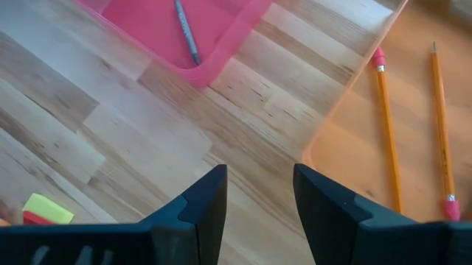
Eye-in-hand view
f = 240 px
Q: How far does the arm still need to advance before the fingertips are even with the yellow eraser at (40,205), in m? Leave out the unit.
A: 0.113
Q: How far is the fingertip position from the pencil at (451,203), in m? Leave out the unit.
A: 0.252
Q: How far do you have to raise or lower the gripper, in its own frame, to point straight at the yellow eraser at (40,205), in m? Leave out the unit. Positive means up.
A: -0.105
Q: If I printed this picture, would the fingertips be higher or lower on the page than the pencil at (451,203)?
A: higher
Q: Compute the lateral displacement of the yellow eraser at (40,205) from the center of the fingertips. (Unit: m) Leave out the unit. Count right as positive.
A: -0.225
